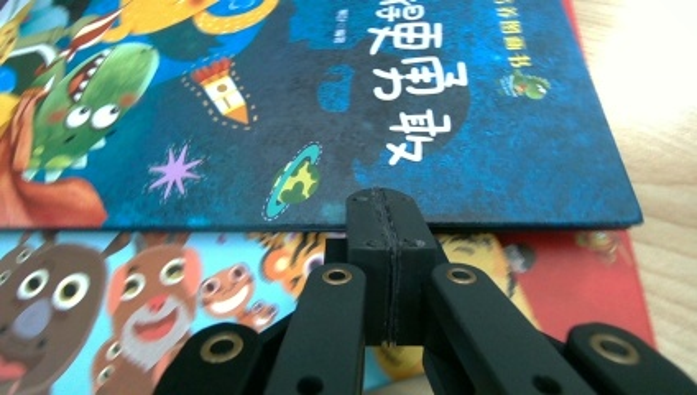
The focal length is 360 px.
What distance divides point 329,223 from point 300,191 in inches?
0.97

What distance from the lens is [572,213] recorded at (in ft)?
0.354

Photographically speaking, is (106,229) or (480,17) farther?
(480,17)

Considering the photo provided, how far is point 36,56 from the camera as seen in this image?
0.182 meters

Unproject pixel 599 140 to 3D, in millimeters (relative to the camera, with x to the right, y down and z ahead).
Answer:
(81, -18, 114)

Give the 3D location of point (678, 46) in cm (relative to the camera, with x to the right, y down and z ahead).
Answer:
(15.1, -6.9, 16.3)

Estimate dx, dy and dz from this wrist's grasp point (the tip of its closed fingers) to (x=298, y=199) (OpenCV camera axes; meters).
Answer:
(-0.024, -0.006, 0.000)

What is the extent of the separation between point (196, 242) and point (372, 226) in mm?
74

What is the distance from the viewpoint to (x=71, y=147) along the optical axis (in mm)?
147

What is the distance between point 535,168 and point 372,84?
0.066 meters

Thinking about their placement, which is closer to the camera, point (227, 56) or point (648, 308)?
point (648, 308)

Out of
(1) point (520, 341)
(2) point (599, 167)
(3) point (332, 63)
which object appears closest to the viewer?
(1) point (520, 341)

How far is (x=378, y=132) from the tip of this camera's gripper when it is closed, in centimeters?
3.4

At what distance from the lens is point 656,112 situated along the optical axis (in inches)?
5.84

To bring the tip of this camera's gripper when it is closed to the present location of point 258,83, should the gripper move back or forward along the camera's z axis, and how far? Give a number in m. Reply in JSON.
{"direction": "forward", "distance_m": 0.036}

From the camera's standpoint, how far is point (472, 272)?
0.070 metres

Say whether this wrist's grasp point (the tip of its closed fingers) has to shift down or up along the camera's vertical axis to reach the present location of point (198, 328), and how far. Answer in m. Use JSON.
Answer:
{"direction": "down", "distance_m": 0.035}

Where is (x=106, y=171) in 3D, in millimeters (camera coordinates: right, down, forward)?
(-94, -10, 138)

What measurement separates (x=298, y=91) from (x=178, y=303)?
8.9 centimetres

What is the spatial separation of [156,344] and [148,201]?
49mm

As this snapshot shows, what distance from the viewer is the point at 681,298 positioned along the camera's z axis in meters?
0.115

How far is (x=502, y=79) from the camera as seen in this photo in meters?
0.123

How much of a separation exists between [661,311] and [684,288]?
0.039ft

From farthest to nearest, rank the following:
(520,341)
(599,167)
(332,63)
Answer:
(332,63)
(599,167)
(520,341)

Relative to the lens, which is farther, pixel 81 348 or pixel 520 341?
pixel 81 348

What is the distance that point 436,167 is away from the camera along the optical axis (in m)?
0.102

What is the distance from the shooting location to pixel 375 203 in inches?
3.62
